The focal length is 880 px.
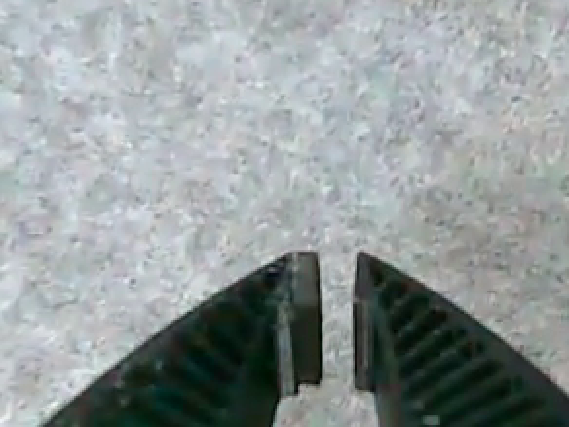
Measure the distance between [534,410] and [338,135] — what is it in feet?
0.24

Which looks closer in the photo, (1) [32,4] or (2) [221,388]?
(2) [221,388]

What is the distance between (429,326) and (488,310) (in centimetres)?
5.4

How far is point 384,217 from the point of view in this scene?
159mm

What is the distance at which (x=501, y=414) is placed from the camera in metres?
0.10

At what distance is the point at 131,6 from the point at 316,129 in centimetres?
3.8

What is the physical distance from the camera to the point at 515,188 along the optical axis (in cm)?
15.8

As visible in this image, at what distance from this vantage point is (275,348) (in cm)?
11.7

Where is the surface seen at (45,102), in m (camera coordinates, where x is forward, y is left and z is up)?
(0.156, 0.041, 0.019)

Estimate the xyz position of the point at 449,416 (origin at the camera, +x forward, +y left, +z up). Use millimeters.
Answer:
(96, -18, -22)

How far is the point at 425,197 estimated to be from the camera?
15.8 centimetres

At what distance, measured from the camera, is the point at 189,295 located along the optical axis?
0.536 feet

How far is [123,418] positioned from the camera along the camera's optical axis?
98mm

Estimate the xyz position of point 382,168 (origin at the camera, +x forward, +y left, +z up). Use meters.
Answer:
(0.157, -0.018, 0.008)

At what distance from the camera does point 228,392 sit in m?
0.10

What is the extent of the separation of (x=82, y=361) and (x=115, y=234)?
0.02m

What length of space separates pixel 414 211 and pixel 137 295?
5.2cm

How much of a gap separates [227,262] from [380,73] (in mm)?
44

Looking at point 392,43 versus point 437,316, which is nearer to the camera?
point 437,316

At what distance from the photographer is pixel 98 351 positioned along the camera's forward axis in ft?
0.54

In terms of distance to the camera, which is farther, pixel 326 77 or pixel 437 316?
pixel 326 77
